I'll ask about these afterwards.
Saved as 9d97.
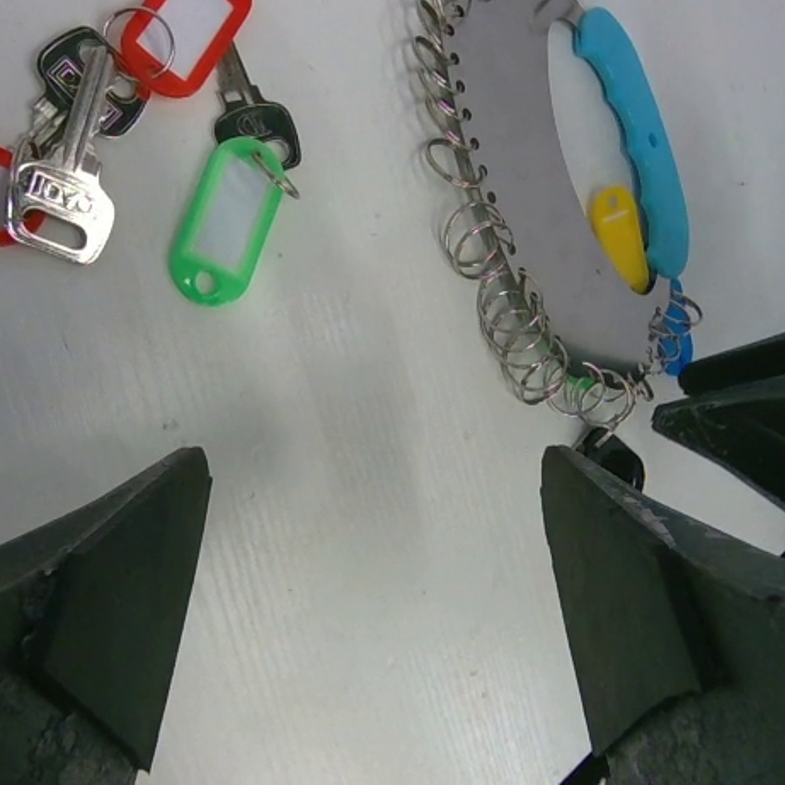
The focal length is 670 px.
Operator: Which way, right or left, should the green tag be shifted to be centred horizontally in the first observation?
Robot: right
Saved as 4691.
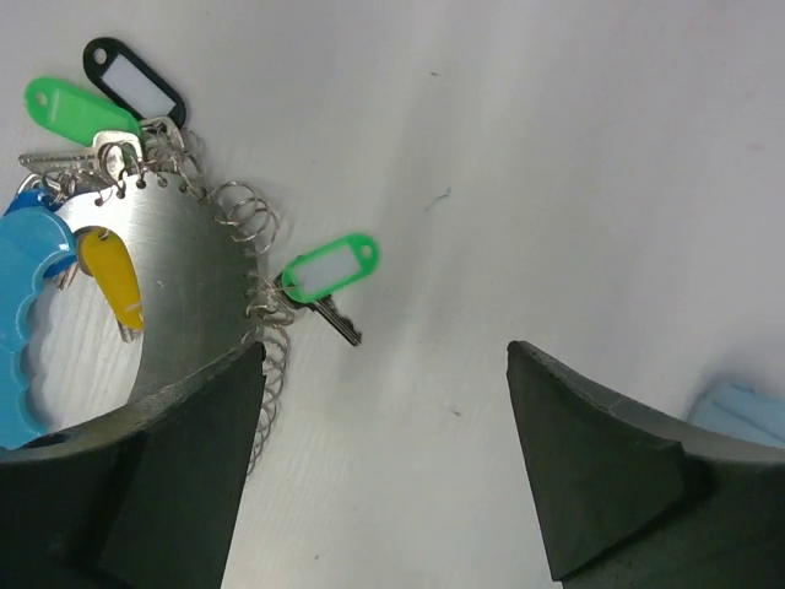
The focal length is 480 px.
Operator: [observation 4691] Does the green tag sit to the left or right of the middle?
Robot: left
